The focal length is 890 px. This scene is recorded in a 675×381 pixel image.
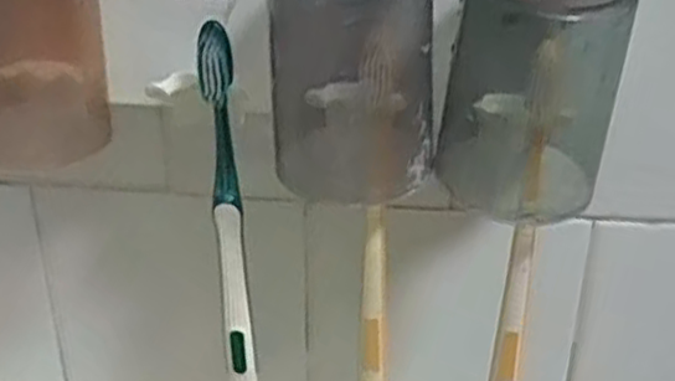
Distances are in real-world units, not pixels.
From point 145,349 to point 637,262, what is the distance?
291 millimetres

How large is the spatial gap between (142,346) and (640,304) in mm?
294

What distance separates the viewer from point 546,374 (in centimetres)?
52.4

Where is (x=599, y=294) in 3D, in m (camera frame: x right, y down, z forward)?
(0.147, 0.059, 0.498)

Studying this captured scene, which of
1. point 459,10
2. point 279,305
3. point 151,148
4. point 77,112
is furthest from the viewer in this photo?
point 279,305

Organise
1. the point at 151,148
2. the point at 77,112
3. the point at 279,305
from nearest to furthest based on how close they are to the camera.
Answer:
the point at 77,112, the point at 151,148, the point at 279,305

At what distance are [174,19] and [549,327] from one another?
0.284 metres

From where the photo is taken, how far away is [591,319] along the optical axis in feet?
1.668

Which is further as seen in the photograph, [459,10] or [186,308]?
[186,308]

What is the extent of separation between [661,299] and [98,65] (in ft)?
1.075

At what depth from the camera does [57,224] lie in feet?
1.658

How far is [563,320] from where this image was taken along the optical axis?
0.509m

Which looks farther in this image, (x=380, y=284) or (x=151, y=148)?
(x=151, y=148)

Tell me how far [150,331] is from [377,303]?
0.660ft

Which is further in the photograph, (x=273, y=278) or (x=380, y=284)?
(x=273, y=278)

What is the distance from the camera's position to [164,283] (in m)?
0.518

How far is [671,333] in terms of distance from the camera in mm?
507

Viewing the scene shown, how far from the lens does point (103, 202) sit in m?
0.494

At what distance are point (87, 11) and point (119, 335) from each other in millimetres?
249

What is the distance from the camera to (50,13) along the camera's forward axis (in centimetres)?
36.4

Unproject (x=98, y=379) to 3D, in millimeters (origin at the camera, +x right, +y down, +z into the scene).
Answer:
(-149, 117, 553)

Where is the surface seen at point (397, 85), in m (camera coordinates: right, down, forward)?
(0.023, -0.040, 0.336)

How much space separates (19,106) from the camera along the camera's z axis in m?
0.344
